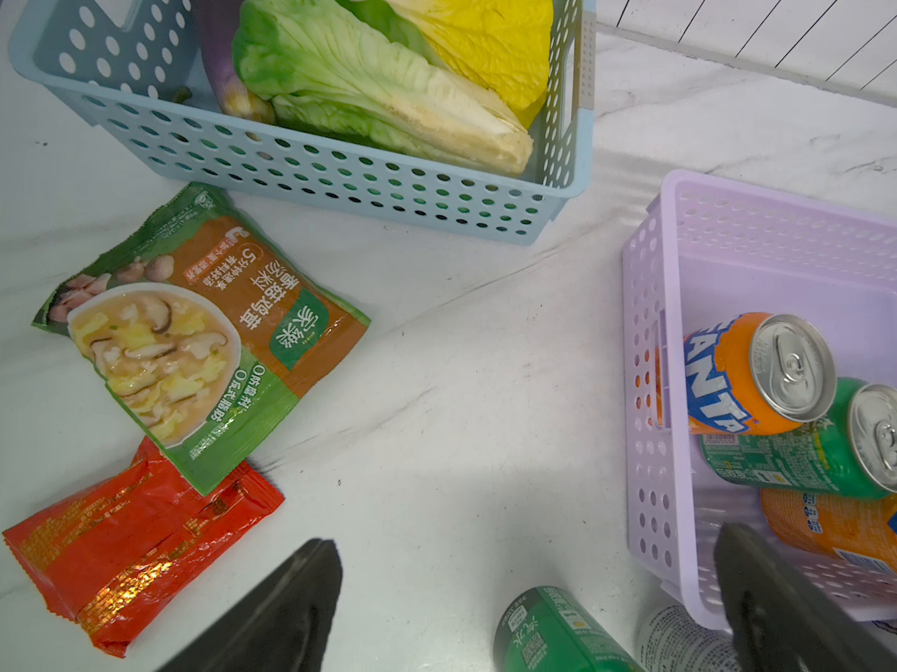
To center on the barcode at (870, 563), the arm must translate right.
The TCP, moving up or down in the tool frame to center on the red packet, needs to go 3 in down.
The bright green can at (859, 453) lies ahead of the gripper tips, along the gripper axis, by 3 in.
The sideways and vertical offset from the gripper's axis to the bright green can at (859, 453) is 7 in right and 2 in down.
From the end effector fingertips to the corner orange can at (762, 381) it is 6 in.
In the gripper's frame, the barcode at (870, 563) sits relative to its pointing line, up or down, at 5 in down.
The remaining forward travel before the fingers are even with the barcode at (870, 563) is 3 in.
